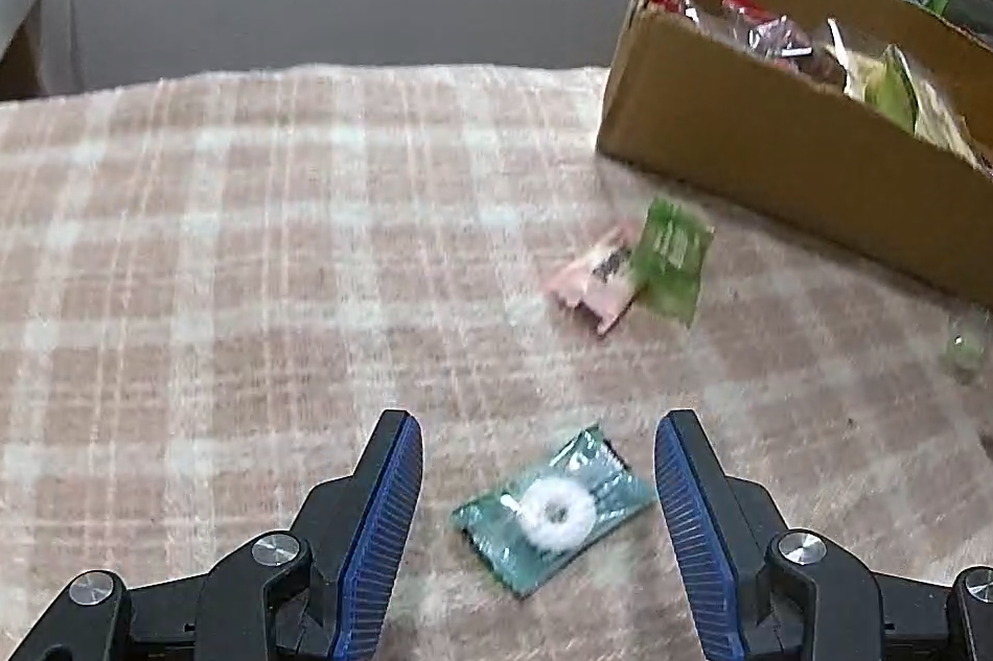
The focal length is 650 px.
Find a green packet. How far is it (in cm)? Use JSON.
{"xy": [669, 252], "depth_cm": 20.3}
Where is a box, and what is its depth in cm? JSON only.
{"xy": [698, 111], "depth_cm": 21.2}
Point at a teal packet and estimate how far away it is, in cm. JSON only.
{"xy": [530, 525], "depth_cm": 14.0}
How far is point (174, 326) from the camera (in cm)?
15.4
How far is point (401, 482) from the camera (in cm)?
10.5
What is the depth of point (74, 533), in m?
0.110
